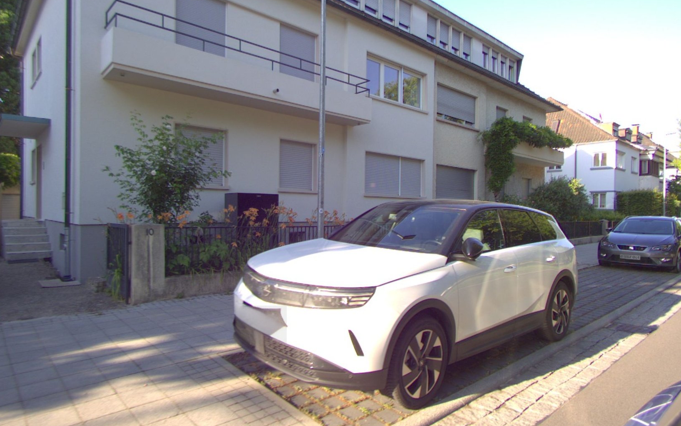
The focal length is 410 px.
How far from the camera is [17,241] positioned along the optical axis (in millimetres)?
10079

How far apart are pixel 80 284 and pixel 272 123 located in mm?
5867

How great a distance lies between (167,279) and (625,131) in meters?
46.0

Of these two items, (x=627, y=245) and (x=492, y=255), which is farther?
(x=627, y=245)

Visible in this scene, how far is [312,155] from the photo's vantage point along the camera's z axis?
12.1 meters

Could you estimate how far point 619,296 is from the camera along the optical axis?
7884mm

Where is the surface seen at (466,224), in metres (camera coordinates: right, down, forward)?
(1.17, 0.10, 3.94)

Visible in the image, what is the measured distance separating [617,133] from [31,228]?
1619 inches

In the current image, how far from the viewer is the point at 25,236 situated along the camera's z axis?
10186 millimetres

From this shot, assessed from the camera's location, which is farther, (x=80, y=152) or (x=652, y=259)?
(x=652, y=259)

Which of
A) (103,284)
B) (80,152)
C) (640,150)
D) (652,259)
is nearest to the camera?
(103,284)

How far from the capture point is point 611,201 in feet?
110

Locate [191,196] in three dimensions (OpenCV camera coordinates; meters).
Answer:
(-2.80, -0.30, 7.60)

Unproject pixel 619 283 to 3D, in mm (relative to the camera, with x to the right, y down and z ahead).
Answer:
(5863, 1430, 9172)

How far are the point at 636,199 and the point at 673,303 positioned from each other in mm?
27061

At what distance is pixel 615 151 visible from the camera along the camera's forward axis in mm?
33345

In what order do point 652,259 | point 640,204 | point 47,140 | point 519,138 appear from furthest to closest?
point 640,204, point 519,138, point 652,259, point 47,140

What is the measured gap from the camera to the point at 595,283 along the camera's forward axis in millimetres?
9109

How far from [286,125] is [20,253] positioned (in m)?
7.32

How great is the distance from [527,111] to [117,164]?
20459 mm

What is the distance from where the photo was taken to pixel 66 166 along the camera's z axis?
860 centimetres

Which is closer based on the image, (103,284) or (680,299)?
(103,284)

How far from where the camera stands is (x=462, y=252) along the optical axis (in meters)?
3.71
